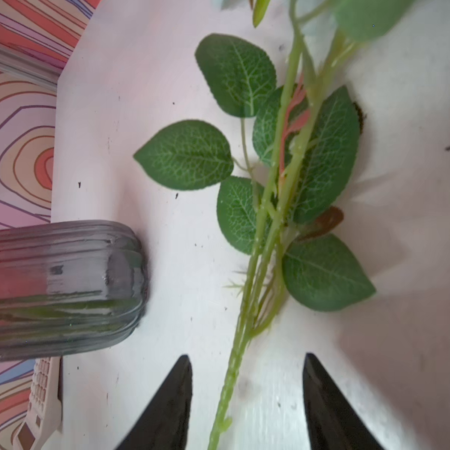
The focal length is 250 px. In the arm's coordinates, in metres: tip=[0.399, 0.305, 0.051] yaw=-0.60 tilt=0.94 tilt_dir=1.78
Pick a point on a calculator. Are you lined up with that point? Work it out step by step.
Calculator: pixel (42, 419)
Where the gripper would land, going straight down: (289, 345)
Gap right in the image ≈ -0.405 m
Gap up in the image ≈ -0.175 m
Image right, in the arm's axes = (cos(yaw), sin(yaw)) = (cos(-0.60), sin(-0.60)) = (0.825, -0.565)
Image up, in the arm's axes = (-sin(yaw), cos(yaw)) = (0.565, 0.825)
Move = gap right × image right + gap up × image up = -0.405 × (0.825, -0.565) + (-0.175) × (0.565, 0.825) = (-0.433, 0.084) m
Target = tip + move = (0.399, 0.305) + (-0.433, 0.084) = (-0.034, 0.389) m
Length of the move = √((-0.433)² + 0.084²) = 0.441 m
Lined up (within 0.02 m)? 0.441 ≥ 0.02, so no
